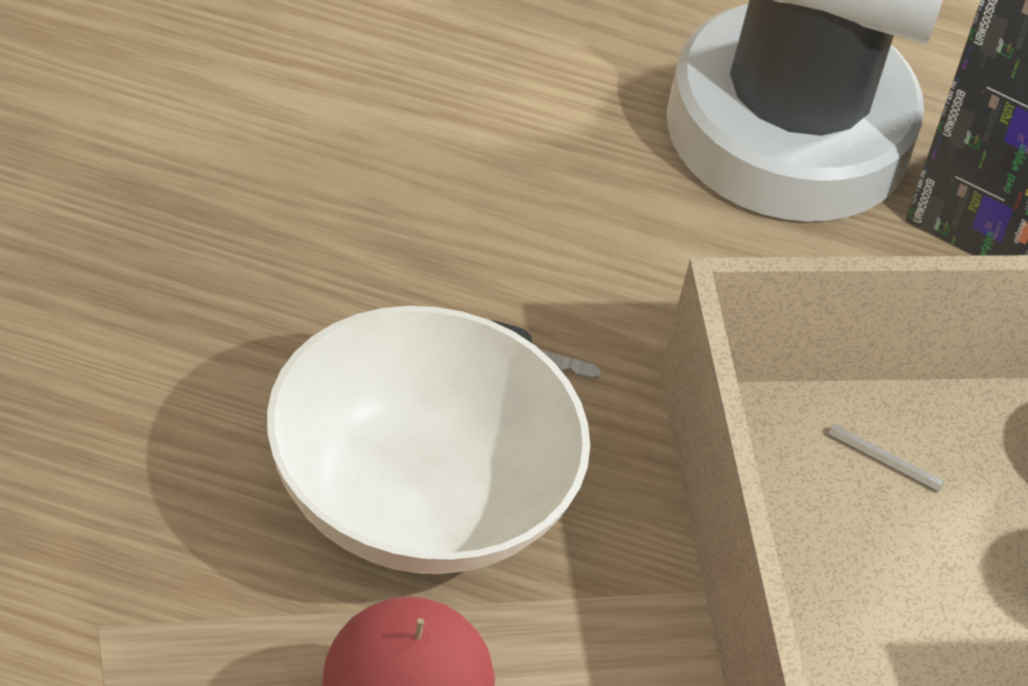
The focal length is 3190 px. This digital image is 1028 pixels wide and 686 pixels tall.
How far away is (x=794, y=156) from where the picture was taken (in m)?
1.429

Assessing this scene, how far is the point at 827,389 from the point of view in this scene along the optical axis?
4.540ft

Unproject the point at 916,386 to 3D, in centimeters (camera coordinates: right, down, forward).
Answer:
(17.6, 1.9, 139.2)

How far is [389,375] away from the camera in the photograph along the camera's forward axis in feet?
4.383

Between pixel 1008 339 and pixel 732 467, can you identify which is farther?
pixel 1008 339

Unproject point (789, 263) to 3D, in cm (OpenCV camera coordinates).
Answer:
(11.5, -3.3, 133.0)

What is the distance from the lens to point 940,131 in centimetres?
141.5

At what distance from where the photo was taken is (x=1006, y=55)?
53.86 inches

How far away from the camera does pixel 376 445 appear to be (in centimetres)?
132.7

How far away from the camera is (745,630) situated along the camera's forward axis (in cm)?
124.4

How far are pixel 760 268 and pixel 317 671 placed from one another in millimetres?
251

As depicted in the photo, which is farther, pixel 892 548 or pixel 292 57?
pixel 292 57

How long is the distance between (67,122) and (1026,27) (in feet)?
1.399

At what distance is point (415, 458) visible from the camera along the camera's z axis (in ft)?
4.351

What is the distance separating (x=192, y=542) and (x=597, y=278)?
0.773 feet

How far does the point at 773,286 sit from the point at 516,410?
0.119 m

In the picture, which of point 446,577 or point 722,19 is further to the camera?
point 722,19

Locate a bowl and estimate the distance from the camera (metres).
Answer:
(427,438), 1.334 metres
